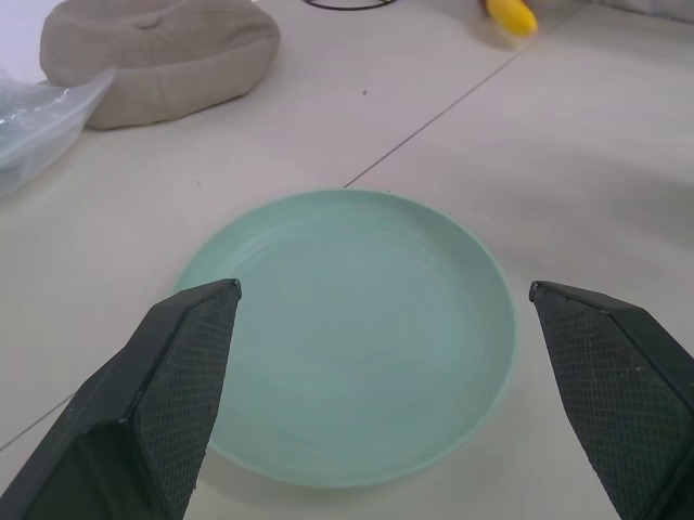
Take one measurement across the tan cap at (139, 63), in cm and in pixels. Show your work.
Actual size ≈ 22.6 cm
Edge pixels: (40, 63), (271, 63)
Apparent size = 271 - 40 = 231 px
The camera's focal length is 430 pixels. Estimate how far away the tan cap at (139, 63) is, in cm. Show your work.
Distance = focal length × actual size / apparent size = 430 × 22.6 / 231 = 42.1 cm
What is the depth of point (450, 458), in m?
0.193
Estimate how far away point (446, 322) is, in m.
0.245
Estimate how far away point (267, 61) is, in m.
0.462
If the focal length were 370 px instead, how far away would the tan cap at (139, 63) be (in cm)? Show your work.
Distance = focal length × actual size / apparent size = 370 × 22.6 / 231 = 36.2 cm
